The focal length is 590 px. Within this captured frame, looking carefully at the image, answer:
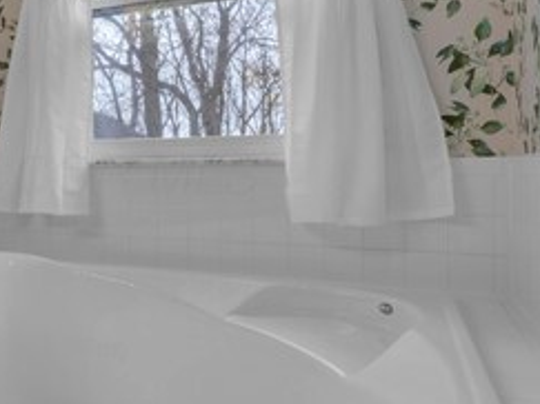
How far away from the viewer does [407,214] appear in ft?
5.79

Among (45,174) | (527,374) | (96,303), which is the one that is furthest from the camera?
(45,174)

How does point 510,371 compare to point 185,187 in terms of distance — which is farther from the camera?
point 185,187

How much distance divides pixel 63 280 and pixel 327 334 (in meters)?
0.74

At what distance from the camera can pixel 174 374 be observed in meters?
1.50

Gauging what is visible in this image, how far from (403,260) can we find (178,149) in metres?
0.76

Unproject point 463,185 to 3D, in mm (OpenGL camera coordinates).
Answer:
(499, 51, -1821)

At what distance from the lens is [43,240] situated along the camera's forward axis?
2.06m

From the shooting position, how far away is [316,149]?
1721mm

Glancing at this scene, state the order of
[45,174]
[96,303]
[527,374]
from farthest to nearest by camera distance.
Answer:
1. [45,174]
2. [96,303]
3. [527,374]

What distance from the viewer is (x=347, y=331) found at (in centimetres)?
152

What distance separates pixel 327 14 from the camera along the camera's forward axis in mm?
1716

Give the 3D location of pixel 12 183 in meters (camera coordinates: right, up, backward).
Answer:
(-0.92, 0.06, -1.94)

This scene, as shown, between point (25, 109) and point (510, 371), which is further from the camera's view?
point (25, 109)

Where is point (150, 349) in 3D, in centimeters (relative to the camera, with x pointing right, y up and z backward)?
(-33, -39, -154)

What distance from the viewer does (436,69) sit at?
182 centimetres

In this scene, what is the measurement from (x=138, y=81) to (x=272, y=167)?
1.84 feet

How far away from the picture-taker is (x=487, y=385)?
939mm

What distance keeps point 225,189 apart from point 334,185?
373mm

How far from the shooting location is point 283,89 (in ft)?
5.84

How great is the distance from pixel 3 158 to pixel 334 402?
4.61 ft

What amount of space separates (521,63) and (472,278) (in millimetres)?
591

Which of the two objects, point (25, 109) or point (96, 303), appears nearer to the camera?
point (96, 303)
